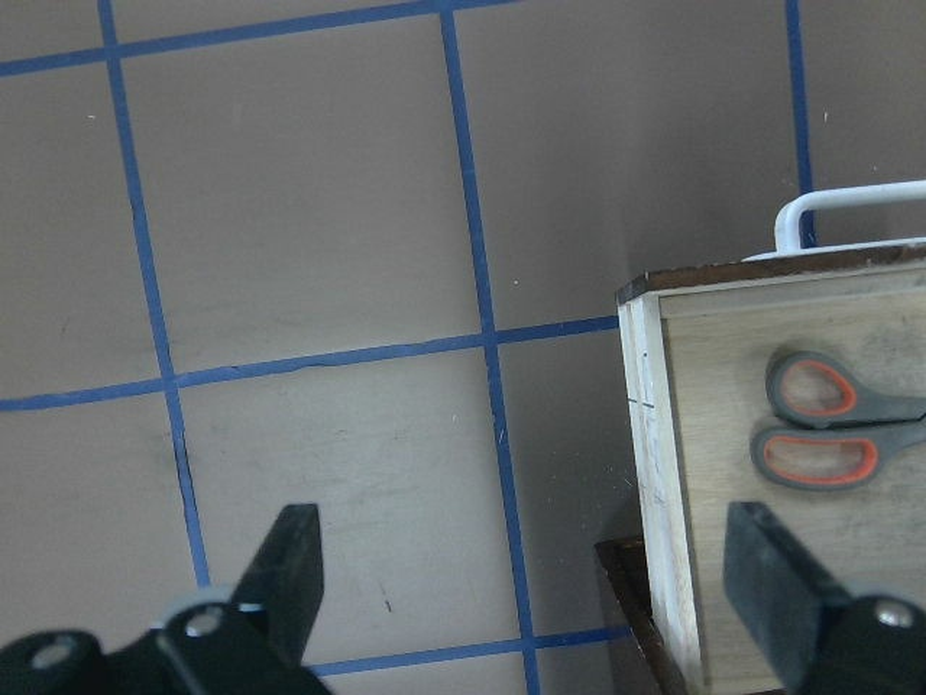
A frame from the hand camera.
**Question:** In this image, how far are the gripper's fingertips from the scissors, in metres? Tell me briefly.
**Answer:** The gap is 0.308 m.

